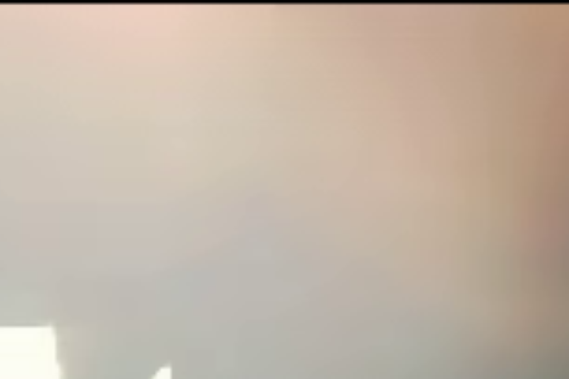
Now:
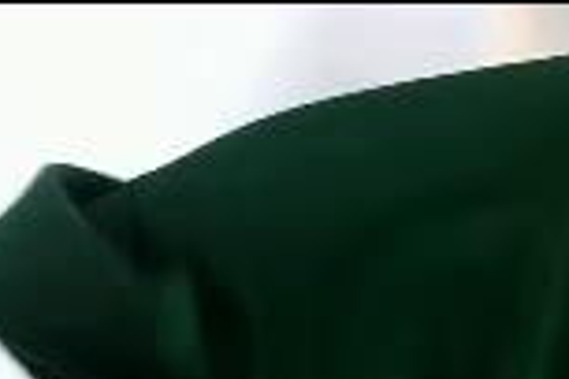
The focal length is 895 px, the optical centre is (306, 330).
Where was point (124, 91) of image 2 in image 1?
out of view
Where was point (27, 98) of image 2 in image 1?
out of view
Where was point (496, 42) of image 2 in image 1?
out of view
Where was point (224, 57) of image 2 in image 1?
out of view
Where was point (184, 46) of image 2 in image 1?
out of view
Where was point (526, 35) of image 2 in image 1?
out of view
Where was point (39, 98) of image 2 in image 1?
out of view
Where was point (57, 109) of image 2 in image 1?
out of view
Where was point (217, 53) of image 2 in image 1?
out of view
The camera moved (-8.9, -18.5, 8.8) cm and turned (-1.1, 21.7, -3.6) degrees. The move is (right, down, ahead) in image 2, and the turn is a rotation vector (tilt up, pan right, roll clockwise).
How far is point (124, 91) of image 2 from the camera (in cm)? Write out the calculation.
Match in image 1: out of view, so can't triangulate
Depth by eye ≈ 22.2 cm
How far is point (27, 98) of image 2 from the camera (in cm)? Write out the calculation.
Match in image 1: out of view, so can't triangulate
Depth by eye ≈ 21.0 cm
